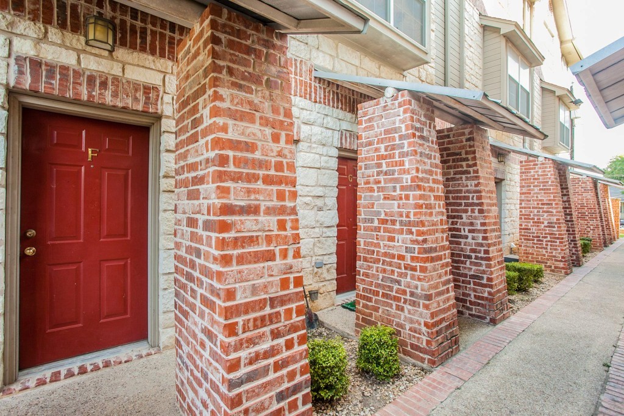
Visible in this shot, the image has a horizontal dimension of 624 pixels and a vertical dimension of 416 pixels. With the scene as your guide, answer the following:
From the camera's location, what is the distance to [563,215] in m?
7.21

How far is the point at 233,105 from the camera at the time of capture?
1782mm

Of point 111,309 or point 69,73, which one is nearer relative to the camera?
point 69,73

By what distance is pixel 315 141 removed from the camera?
4.30 m

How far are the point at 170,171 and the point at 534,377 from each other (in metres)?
3.86

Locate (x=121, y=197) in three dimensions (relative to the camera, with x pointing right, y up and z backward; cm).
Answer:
(-182, 10, -304)

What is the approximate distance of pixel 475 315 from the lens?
162 inches

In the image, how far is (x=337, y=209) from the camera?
15.7ft

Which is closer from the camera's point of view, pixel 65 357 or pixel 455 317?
pixel 65 357

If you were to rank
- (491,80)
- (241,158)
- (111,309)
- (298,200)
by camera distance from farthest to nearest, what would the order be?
(491,80) → (298,200) → (111,309) → (241,158)

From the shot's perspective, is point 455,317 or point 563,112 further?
point 563,112

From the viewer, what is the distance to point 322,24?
72.4 inches

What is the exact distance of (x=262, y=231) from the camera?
1.84 meters

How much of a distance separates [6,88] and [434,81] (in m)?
6.61

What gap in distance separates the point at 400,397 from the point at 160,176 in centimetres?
289

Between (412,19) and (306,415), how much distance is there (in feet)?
21.1

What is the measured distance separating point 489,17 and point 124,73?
28.9 feet

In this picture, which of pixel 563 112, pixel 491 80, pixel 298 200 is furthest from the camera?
pixel 563 112

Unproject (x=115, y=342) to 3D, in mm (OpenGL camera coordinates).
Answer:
(-1873, -1284, -3041)

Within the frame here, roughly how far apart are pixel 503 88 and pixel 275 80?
8.32m

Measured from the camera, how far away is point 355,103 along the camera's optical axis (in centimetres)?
490

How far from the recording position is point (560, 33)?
44.8ft

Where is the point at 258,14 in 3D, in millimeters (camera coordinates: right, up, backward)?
(-320, 1147, -1895)
